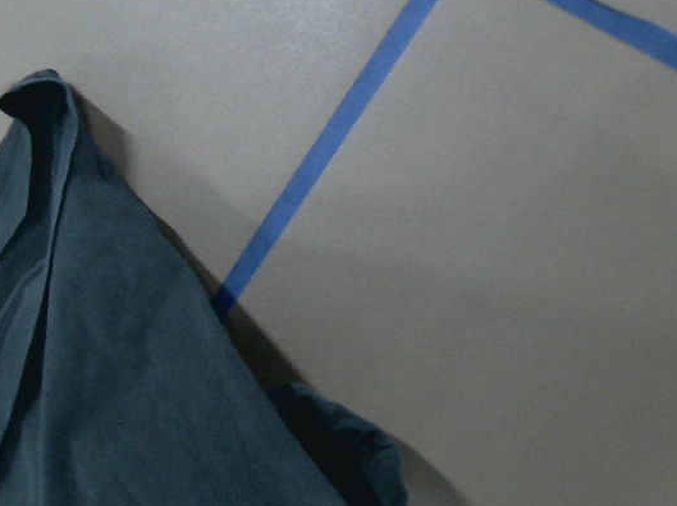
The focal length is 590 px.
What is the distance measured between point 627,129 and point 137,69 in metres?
0.21

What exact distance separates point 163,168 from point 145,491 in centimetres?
13.8

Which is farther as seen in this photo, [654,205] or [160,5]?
[160,5]

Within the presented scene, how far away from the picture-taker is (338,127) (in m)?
0.24

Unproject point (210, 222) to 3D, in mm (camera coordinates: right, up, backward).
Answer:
(-56, 13, -257)

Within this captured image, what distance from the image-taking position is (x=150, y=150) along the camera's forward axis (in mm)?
268

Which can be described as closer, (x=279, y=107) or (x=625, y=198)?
(x=625, y=198)

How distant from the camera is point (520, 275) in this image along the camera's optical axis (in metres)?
0.22

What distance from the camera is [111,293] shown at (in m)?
0.25

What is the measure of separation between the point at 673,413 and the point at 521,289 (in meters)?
0.06

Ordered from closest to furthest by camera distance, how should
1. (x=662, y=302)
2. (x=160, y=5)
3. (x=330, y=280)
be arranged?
(x=662, y=302), (x=330, y=280), (x=160, y=5)

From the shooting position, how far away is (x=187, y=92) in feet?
0.86

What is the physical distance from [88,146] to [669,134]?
0.24 meters

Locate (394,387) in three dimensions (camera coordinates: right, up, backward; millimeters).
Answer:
(21, -52, -230)

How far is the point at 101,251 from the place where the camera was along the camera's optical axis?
25.6 cm

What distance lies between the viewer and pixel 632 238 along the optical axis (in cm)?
20.5

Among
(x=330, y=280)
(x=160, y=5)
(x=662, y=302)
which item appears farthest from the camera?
(x=160, y=5)

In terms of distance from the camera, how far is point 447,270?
0.736 ft

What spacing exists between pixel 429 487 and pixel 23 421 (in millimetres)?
182

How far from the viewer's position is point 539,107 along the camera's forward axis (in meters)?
0.21

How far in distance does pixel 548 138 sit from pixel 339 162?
79 millimetres

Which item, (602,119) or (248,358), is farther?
(248,358)

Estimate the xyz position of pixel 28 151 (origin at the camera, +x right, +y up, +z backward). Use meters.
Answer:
(-0.150, 0.049, -0.279)
